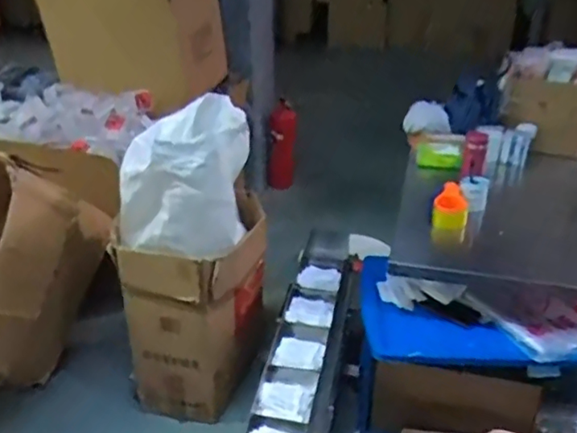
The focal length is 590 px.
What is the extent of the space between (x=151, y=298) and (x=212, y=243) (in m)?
0.21

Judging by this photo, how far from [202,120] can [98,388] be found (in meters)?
0.84

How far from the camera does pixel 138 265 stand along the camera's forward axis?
149.9 centimetres

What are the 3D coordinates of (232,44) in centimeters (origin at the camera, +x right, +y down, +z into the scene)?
(-24.3, -75.0, 256.0)

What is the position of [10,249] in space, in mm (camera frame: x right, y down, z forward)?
(-702, 82, 1476)

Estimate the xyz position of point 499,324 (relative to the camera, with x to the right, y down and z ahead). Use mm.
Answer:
(514, 264, 1434)

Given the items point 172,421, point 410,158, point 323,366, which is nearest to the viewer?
point 323,366

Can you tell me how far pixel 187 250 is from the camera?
59.35 inches

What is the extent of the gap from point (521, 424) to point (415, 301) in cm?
51.0

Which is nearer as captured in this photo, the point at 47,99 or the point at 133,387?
the point at 133,387

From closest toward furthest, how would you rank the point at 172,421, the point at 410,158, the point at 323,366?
1. the point at 323,366
2. the point at 172,421
3. the point at 410,158

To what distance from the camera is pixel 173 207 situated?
1441mm

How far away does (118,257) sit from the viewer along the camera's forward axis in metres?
1.52

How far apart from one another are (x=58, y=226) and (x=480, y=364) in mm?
1115

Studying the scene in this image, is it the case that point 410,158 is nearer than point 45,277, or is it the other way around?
point 45,277

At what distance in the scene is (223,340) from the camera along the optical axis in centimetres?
160.9

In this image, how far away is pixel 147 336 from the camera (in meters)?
1.59

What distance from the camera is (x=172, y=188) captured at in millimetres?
1417

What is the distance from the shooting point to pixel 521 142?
1.77m

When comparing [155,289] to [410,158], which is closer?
[155,289]

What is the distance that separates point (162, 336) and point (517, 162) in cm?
117.4

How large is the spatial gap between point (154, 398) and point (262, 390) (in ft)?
1.53

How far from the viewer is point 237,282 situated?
1573mm
